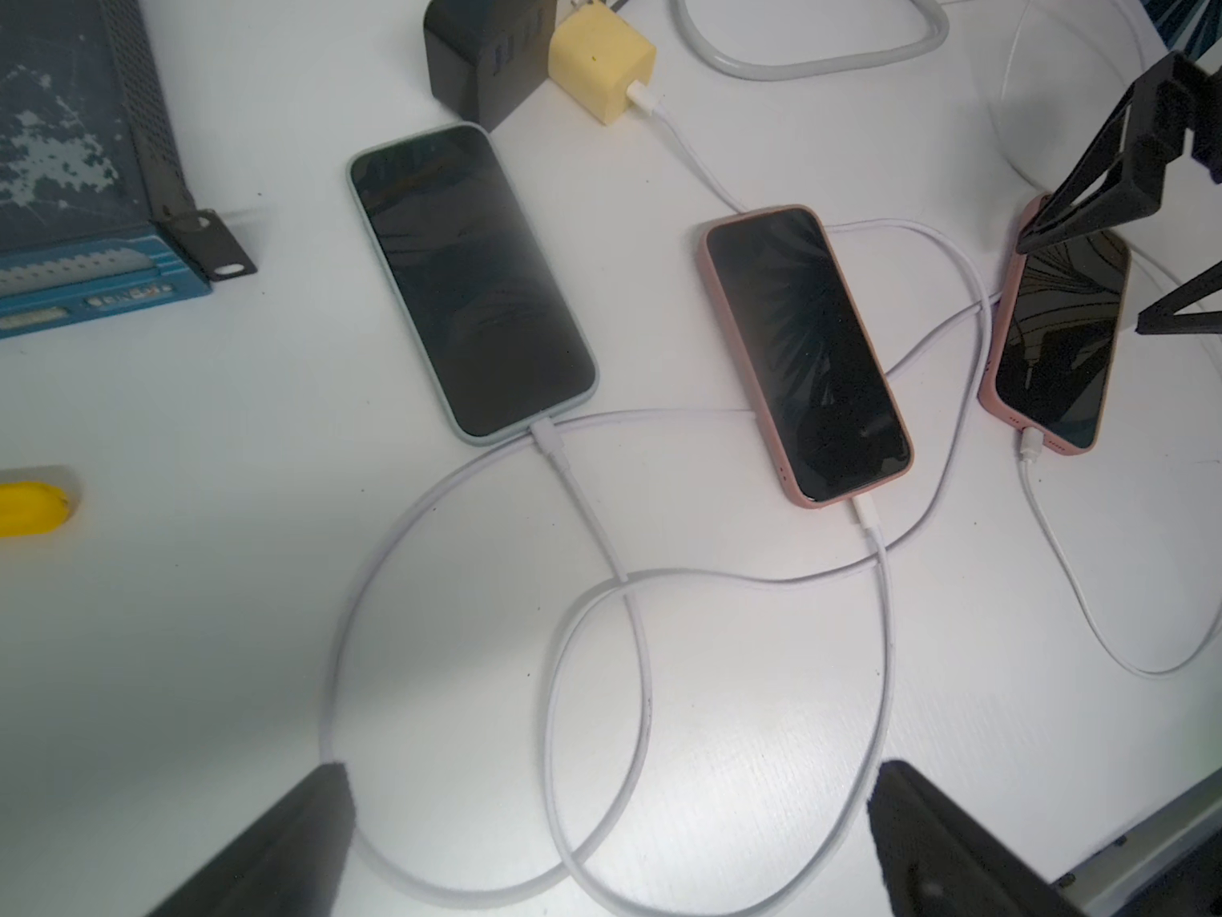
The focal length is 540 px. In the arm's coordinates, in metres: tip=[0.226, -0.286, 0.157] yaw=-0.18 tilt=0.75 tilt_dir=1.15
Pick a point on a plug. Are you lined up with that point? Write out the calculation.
Plug: at (602, 54)
Going straight down, the gripper lands at: (533, 690)
Offset right in the image ~ 0.022 m
Offset up in the image ~ 0.294 m
Image right, in the arm's axes = (cos(yaw), sin(yaw)) = (cos(-0.18), sin(-0.18)) = (0.984, -0.179)
Image up, in the arm's axes = (-sin(yaw), cos(yaw)) = (0.179, 0.984)
Move = offset right * image right + offset up * image up = 0.022 * (0.984, -0.179) + 0.294 * (0.179, 0.984) = (0.074, 0.285) m
New position = tip + move = (0.226, -0.286) + (0.074, 0.285) = (0.300, -0.001) m
Distance to move = sqrt(0.074**2 + 0.285**2) = 0.294 m
Lined up (within 0.02 m)? 0.294 >= 0.02, so no
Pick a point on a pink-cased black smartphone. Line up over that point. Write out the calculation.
Pink-cased black smartphone: at (827, 412)
Going straight down, the gripper lands at: (533, 690)
Offset right in the image ~ 0.143 m
Offset up in the image ~ 0.124 m
Image right, in the arm's axes = (cos(yaw), sin(yaw)) = (cos(-0.18), sin(-0.18)) = (0.984, -0.179)
Image up, in the arm's axes = (-sin(yaw), cos(yaw)) = (0.179, 0.984)
Move = offset right * image right + offset up * image up = 0.143 * (0.984, -0.179) + 0.124 * (0.179, 0.984) = (0.163, 0.096) m
New position = tip + move = (0.226, -0.286) + (0.163, 0.096) = (0.389, -0.190) m
Distance to move = sqrt(0.163**2 + 0.096**2) = 0.189 m
Already lined up (within 0.02 m)? 0.189 >= 0.02, so no
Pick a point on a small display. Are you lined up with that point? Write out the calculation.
Small display: at (511, 362)
Going straight down, the gripper lands at: (533, 690)
Offset right in the image ~ -0.017 m
Offset up in the image ~ 0.136 m
Image right, in the arm's axes = (cos(yaw), sin(yaw)) = (cos(-0.18), sin(-0.18)) = (0.984, -0.179)
Image up, in the arm's axes = (-sin(yaw), cos(yaw)) = (0.179, 0.984)
Move = offset right * image right + offset up * image up = -0.017 * (0.984, -0.179) + 0.136 * (0.179, 0.984) = (0.008, 0.137) m
New position = tip + move = (0.226, -0.286) + (0.008, 0.137) = (0.234, -0.149) m
Distance to move = sqrt(0.008**2 + 0.137**2) = 0.137 m
Lined up (within 0.02 m)? 0.137 >= 0.02, so no
